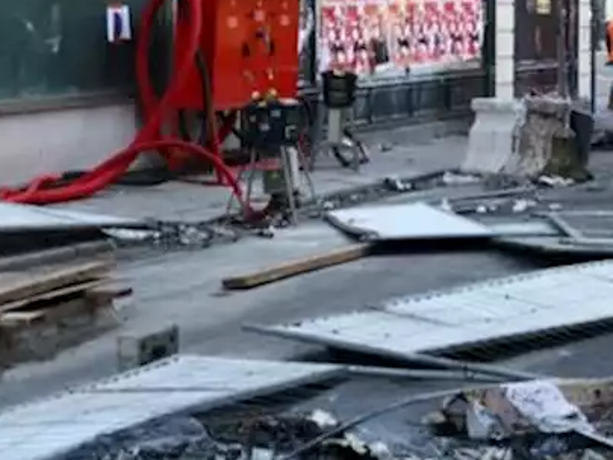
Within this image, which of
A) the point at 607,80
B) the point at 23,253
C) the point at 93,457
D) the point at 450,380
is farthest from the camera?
the point at 607,80

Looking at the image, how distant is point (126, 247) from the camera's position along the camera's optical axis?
1362 centimetres

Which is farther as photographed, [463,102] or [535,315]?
[463,102]

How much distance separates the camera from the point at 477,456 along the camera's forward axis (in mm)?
6998

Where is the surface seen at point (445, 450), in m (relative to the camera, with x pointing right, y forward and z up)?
(0.53, 7.13, -0.85)

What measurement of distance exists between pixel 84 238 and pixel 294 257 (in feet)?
4.89

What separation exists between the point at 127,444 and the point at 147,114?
11.0 metres

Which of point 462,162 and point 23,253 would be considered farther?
point 462,162

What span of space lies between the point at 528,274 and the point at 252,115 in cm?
409

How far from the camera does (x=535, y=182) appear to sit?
18.1m

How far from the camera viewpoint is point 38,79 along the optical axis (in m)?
16.5

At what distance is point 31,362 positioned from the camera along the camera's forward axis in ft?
31.6

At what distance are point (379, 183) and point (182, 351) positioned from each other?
824 centimetres

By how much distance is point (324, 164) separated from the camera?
64.0 feet

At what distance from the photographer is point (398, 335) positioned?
9179 mm

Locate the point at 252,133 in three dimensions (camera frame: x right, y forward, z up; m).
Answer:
(-0.43, 14.94, 0.76)

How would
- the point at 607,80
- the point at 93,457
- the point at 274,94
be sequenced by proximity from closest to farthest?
the point at 93,457 → the point at 274,94 → the point at 607,80

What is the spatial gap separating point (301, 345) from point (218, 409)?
2096 mm

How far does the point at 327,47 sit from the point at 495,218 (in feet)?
20.6

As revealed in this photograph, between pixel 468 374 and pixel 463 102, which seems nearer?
pixel 468 374

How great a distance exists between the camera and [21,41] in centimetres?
1629

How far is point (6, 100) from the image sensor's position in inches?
632

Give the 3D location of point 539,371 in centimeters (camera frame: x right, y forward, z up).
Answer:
(113, 901, -69)
